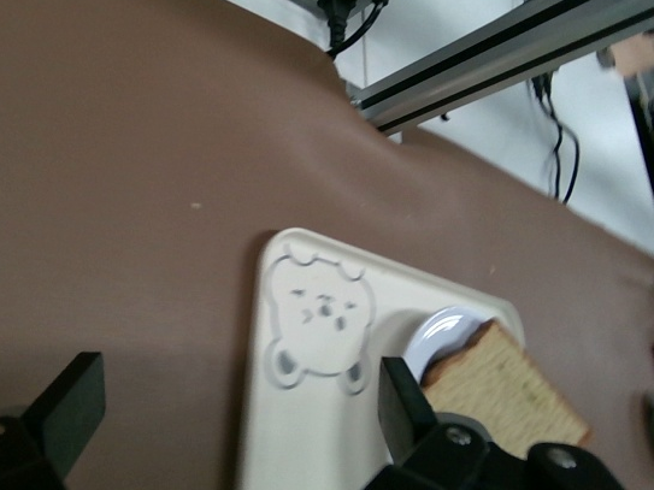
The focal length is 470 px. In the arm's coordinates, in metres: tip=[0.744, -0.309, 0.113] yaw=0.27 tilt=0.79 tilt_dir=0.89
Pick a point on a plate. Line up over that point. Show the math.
Plate: pixel (443, 334)
Where the gripper would land: (116, 380)
Gap right in the image: about 0.268 m
Gap up in the image: about 0.031 m
Image right, in the arm's axes = (cos(yaw), sin(yaw)) = (cos(0.27), sin(0.27)) = (0.964, 0.267)
Image up, in the arm's axes = (-sin(yaw), cos(yaw)) = (-0.267, 0.964)
Move = gap right * image right + gap up * image up = 0.268 * (0.964, 0.267) + 0.031 * (-0.267, 0.964) = (0.250, 0.101) m
New position = tip + move = (0.744, -0.309) + (0.250, 0.101) = (0.994, -0.208) m
Length of the move = sqrt(0.250^2 + 0.101^2) = 0.270 m
Lined up before the move (within 0.02 m)? 0.270 >= 0.02, so no
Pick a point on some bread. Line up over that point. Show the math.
Bread: pixel (489, 382)
Where the gripper would land: (116, 380)
Gap right in the image: about 0.304 m
Gap up in the image: about -0.009 m
Image right, in the arm's axes = (cos(yaw), sin(yaw)) = (cos(0.27), sin(0.27)) = (0.964, 0.267)
Image up, in the arm's axes = (-sin(yaw), cos(yaw)) = (-0.267, 0.964)
Move = gap right * image right + gap up * image up = 0.304 * (0.964, 0.267) + (-0.009) * (-0.267, 0.964) = (0.295, 0.072) m
New position = tip + move = (0.744, -0.309) + (0.295, 0.072) = (1.039, -0.237) m
Length of the move = sqrt(0.295^2 + 0.072^2) = 0.304 m
Lined up before the move (within 0.02 m)? 0.304 >= 0.02, so no
